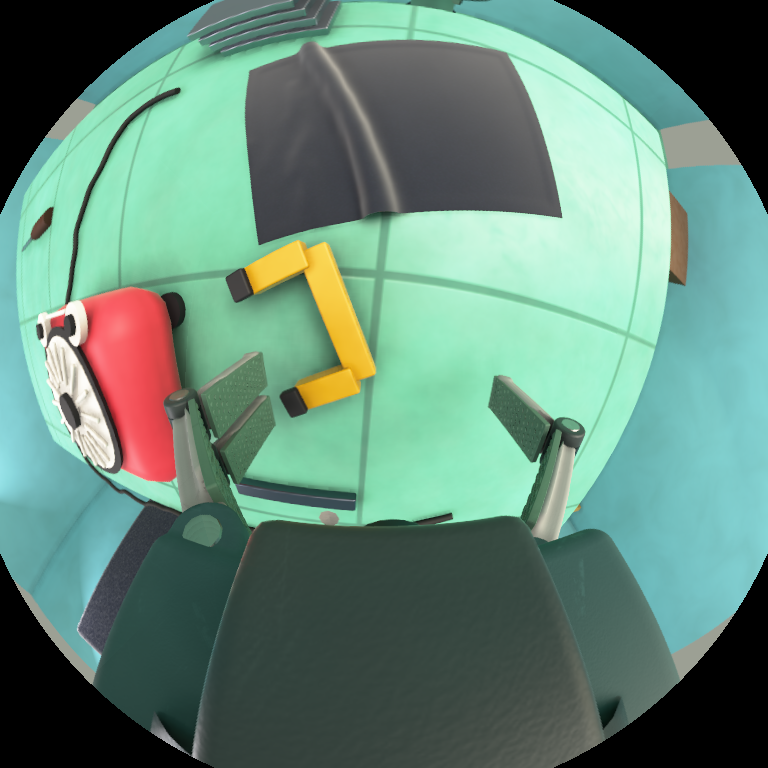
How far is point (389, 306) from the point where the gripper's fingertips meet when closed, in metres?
0.068

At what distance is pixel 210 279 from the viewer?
0.172m

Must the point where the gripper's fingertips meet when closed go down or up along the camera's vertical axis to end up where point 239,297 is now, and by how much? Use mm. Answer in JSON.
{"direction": "up", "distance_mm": 67}

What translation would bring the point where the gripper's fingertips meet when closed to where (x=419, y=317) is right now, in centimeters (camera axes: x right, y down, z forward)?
(3.1, -5.8, 2.0)

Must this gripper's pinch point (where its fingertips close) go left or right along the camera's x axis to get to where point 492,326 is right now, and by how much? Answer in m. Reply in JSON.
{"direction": "right", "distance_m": 0.095}

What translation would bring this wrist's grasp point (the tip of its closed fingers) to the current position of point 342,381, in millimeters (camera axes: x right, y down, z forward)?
(-29, -7, 12)

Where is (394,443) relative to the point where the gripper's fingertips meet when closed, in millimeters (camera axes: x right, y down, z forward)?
(13, 54, 69)

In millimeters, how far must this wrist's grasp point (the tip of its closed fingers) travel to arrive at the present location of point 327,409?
73

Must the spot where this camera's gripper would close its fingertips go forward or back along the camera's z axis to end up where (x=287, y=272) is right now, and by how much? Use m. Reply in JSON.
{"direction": "back", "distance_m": 0.023}

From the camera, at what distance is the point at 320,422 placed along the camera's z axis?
23.2cm

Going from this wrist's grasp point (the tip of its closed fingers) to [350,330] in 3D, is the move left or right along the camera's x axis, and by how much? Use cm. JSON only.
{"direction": "left", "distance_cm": 2.1}

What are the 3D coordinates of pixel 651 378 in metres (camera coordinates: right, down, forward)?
(1.864, -0.038, 1.050)

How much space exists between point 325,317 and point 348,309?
0.057ft

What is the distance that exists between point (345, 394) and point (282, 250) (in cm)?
11.6

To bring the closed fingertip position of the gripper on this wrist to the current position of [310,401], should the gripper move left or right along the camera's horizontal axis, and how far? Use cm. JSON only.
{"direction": "left", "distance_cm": 5.6}

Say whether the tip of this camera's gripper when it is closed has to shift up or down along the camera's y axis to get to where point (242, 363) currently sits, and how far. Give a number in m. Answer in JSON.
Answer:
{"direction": "up", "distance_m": 0.018}

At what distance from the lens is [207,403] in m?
0.102

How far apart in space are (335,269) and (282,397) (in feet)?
0.338

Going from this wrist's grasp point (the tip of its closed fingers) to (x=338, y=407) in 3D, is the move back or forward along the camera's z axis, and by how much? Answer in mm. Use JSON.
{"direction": "forward", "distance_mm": 51}

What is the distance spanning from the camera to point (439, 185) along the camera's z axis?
0.492 feet
